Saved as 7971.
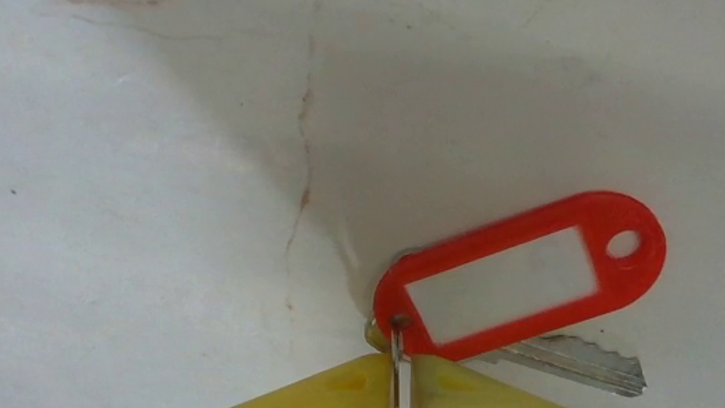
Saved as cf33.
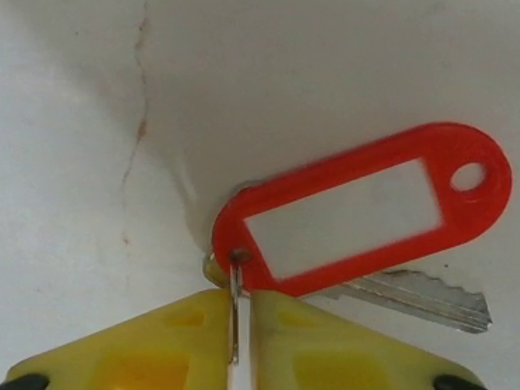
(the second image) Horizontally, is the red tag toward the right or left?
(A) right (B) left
(A) right

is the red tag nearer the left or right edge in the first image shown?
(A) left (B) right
(B) right

